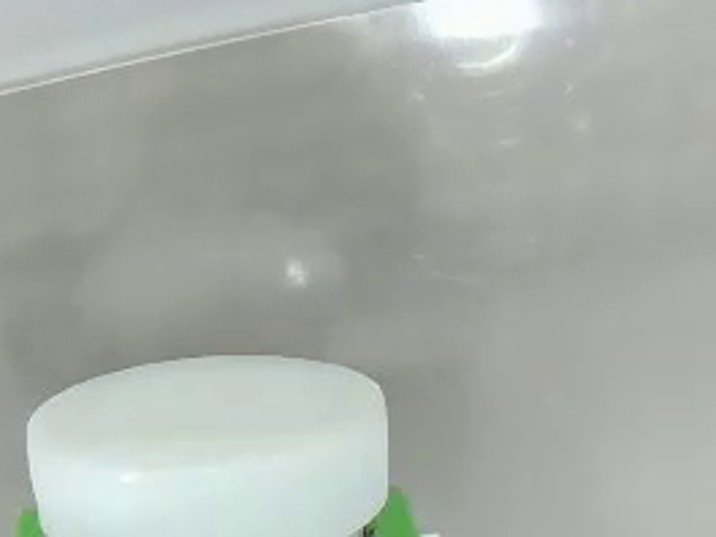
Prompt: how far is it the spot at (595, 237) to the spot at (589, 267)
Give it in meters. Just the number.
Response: 0.005

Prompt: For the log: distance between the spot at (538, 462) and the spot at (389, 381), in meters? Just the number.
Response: 0.035

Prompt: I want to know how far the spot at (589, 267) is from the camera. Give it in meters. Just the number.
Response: 0.168

